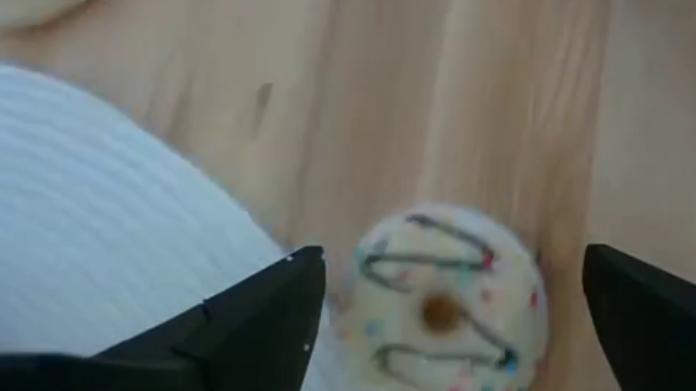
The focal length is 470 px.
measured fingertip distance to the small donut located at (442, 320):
0.5 inches.
